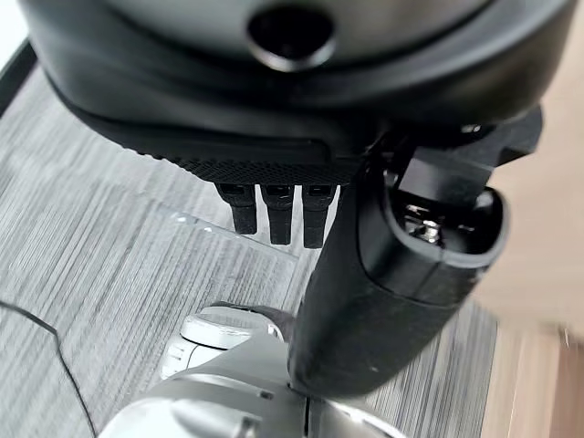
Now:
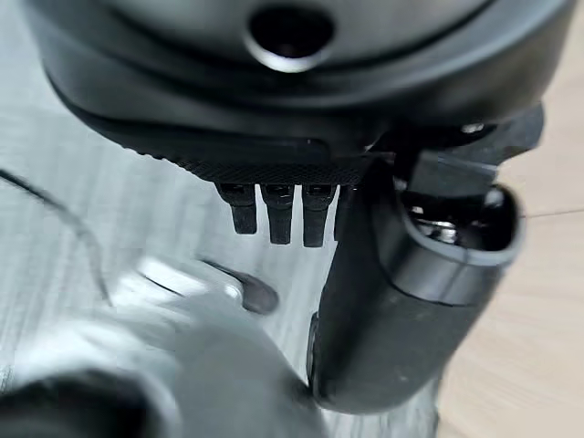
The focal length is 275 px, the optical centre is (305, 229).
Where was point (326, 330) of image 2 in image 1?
on the gripper
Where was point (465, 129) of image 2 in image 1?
on the gripper
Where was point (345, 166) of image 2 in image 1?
on the gripper
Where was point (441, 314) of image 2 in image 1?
on the gripper
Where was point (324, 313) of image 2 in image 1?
on the gripper
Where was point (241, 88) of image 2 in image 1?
on the gripper
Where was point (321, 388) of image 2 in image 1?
on the gripper
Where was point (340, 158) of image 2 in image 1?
on the gripper
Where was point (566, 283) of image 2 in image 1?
out of view
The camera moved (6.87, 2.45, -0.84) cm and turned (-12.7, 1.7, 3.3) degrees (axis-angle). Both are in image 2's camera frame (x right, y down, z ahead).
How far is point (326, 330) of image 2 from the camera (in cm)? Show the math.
Match in image 1: it moves with the camera, so can't triangulate
Depth by eye ≈ 8.6 cm
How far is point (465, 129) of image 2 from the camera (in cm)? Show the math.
Match in image 1: it moves with the camera, so can't triangulate
Depth by eye ≈ 5.2 cm
